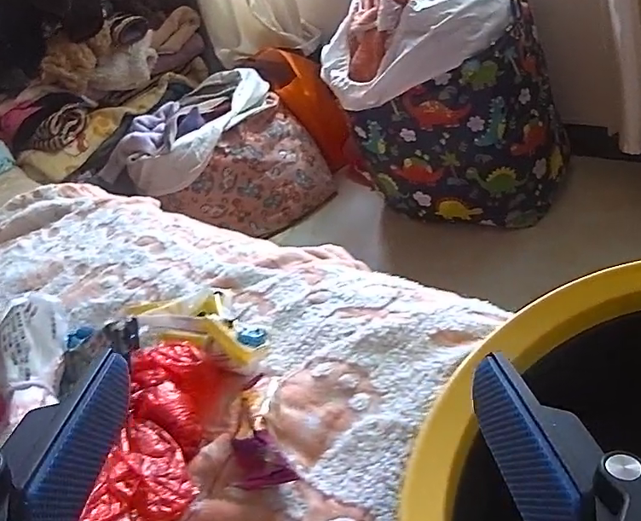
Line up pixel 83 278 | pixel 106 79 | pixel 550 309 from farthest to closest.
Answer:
pixel 106 79 > pixel 83 278 > pixel 550 309

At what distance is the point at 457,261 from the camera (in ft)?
3.82

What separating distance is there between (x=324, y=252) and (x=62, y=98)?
1508 mm

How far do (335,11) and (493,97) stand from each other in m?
0.84

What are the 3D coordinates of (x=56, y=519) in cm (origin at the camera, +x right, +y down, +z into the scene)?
(-4.5, 4.6, 7.4)

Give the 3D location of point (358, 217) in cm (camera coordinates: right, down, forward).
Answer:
(10.6, -11.8, 145.2)

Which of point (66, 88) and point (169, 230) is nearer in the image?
point (169, 230)

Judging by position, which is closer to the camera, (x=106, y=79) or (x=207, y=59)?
(x=106, y=79)

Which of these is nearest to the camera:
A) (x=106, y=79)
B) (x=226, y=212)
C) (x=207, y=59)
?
(x=226, y=212)

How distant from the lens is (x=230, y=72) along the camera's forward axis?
1.54 metres

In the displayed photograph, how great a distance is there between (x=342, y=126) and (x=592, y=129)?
2.640 feet

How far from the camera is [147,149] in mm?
1360

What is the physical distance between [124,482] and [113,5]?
1.78 meters

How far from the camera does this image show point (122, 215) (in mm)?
584

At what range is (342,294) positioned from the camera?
35.2cm

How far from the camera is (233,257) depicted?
0.44 meters

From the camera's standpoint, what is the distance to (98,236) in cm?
55.3

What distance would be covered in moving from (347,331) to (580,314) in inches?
5.52

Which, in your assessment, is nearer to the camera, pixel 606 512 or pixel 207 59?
pixel 606 512

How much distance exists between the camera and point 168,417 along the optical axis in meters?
0.26

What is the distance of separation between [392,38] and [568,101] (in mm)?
540

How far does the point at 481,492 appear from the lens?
8.32 inches

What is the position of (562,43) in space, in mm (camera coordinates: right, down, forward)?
(614, -533, 1132)
